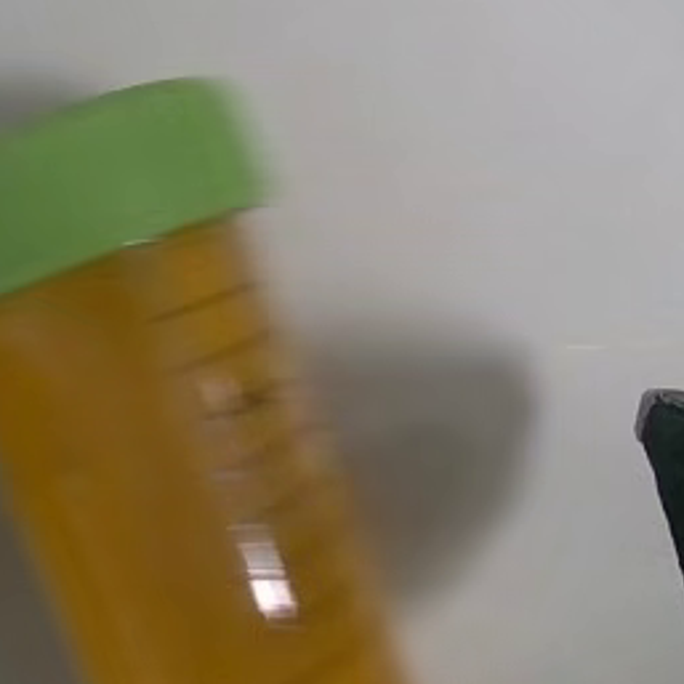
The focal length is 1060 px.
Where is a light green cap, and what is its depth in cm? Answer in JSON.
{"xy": [121, 169], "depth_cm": 8.9}
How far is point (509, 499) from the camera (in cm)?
11.7
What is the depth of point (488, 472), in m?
0.118
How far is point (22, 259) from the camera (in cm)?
8.9
